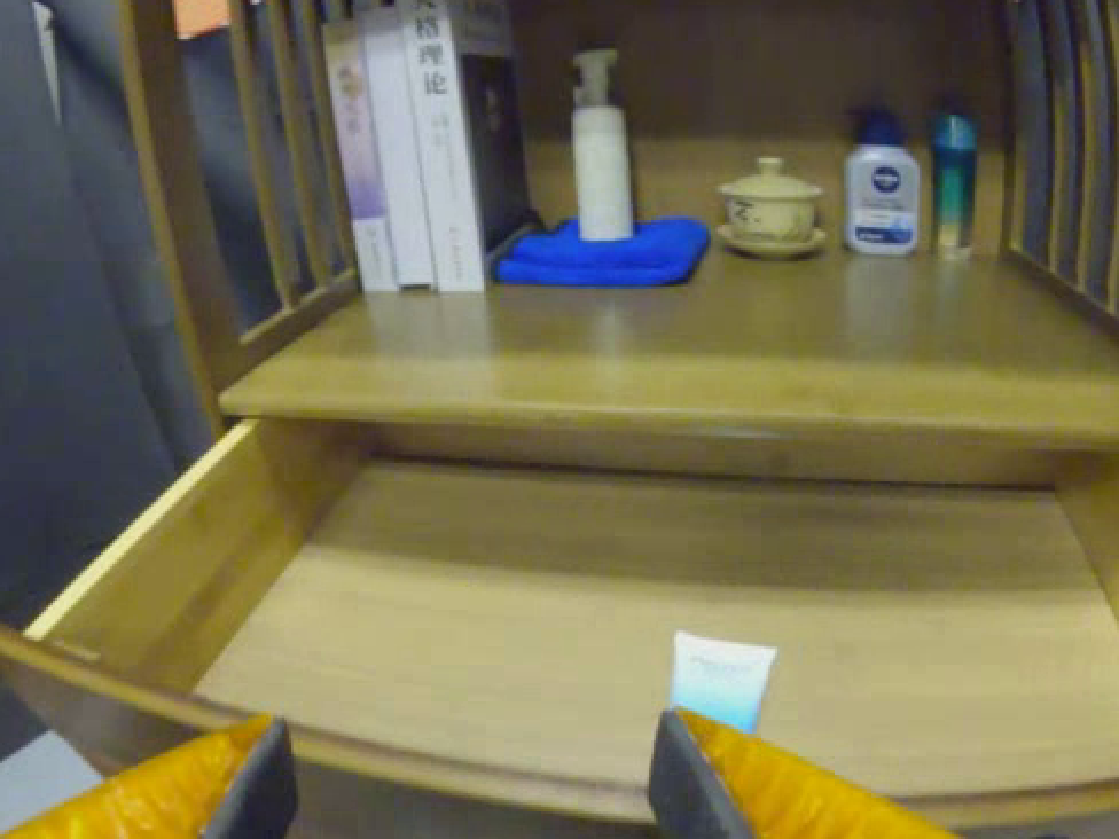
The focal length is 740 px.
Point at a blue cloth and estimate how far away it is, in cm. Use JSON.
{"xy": [656, 257], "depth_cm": 50.8}
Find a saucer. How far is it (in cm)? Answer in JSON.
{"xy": [748, 246], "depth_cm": 54.2}
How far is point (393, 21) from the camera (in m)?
0.429
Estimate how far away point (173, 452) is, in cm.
124.2
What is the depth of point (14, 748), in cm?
98.9
